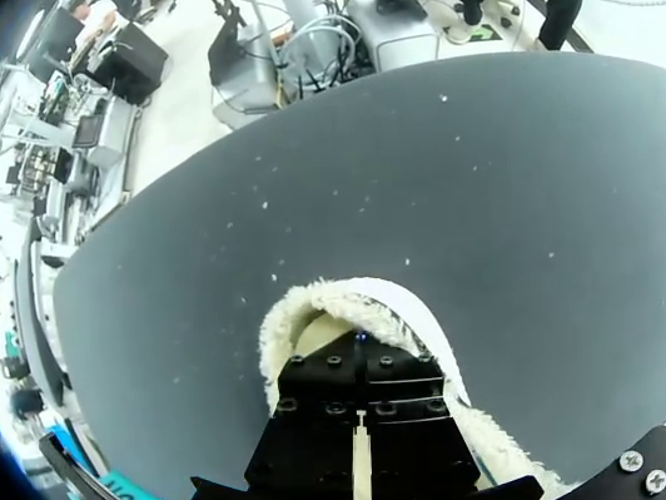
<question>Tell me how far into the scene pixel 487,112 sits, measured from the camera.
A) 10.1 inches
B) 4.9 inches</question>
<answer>B)</answer>
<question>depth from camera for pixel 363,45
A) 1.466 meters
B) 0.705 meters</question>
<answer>B)</answer>
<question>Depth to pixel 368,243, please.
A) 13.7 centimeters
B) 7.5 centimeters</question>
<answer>A)</answer>
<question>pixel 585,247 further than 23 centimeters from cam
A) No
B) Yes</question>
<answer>A)</answer>
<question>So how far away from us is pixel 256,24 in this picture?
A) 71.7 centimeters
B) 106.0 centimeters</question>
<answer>A)</answer>
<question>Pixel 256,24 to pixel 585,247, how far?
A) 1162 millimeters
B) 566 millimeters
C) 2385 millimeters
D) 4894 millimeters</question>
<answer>A)</answer>
